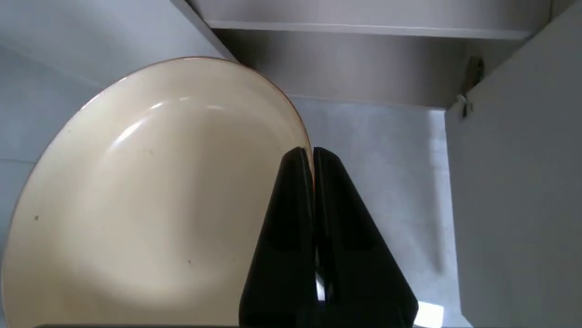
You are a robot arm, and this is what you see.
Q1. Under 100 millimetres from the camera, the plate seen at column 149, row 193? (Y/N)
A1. N

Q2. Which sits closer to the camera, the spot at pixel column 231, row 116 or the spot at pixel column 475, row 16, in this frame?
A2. the spot at pixel column 231, row 116

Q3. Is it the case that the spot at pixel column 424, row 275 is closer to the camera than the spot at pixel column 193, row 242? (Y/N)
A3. N

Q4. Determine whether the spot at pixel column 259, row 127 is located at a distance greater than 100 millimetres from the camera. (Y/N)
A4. Y

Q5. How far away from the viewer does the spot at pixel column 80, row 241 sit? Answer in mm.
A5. 155 millimetres

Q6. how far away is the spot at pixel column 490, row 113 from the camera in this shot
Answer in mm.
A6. 354 millimetres

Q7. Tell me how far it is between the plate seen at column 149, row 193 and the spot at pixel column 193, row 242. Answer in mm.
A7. 39 millimetres

